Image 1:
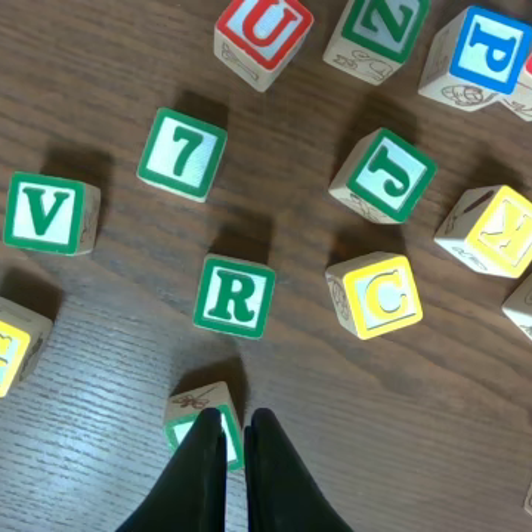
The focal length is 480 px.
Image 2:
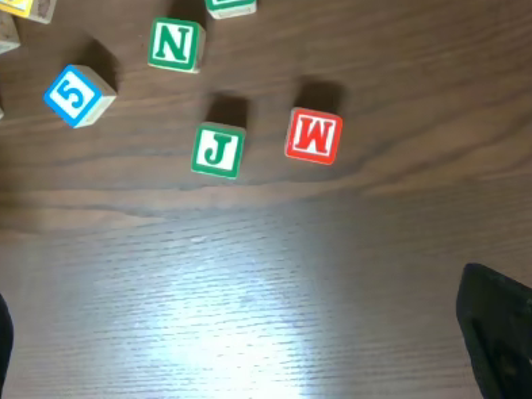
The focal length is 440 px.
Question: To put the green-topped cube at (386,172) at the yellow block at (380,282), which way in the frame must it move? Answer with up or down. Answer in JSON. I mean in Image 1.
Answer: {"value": "down"}

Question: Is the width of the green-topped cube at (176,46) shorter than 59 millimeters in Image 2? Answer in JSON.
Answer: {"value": true}

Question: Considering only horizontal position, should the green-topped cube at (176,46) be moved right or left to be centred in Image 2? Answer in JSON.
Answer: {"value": "right"}

